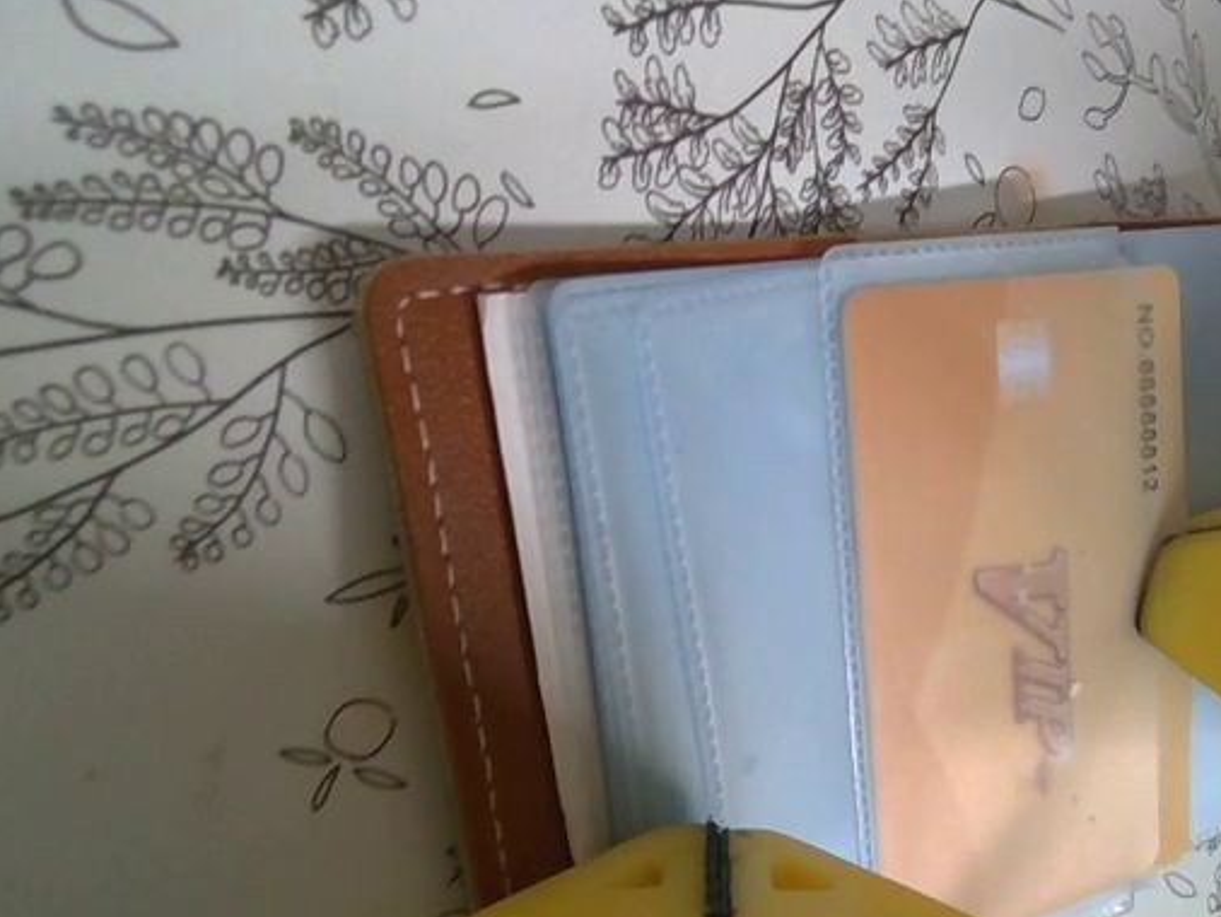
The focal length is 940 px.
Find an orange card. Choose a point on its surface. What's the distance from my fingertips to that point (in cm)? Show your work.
Where the fingertips would meet: pixel (716, 876), depth ≈ 9.4 cm
Orange card: pixel (1014, 399), depth ≈ 11.1 cm
Forward = object depth - fingertip depth = 11.1 - 9.4 = 1.7 cm
Right of the fingertips ≈ 3.6 cm
Down from the fingertips ≈ -5.0 cm
Total distance = √(forward² + right² + down²) = √(1.7² + 3.6² + (-5.0)²) = 6.4 cm
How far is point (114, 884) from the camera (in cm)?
7.2
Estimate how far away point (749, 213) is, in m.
0.103
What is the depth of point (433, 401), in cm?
7.8
